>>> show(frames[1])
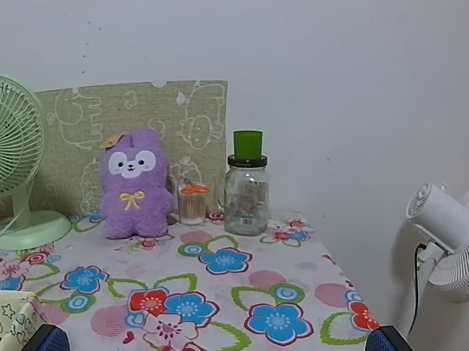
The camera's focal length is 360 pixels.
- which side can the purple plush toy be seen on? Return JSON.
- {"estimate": "left"}
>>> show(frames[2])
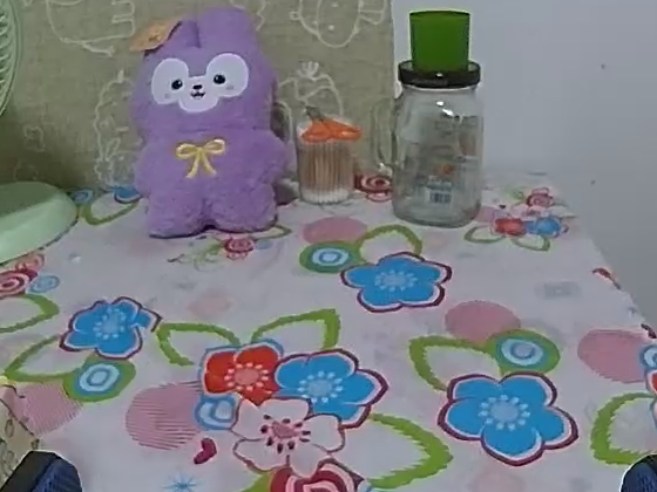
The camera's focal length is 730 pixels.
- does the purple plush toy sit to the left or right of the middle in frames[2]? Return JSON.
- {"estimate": "left"}
